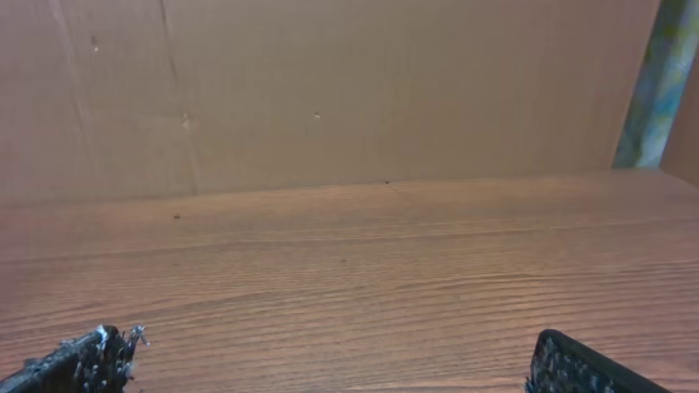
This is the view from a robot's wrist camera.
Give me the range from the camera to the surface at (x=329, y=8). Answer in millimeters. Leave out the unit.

538

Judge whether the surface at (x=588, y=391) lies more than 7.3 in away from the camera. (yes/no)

No

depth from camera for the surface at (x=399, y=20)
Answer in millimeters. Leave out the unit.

551

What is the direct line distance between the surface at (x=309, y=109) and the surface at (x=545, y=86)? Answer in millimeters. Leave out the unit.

350

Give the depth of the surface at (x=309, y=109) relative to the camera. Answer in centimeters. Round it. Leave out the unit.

59

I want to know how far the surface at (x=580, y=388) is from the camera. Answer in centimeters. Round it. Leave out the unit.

8

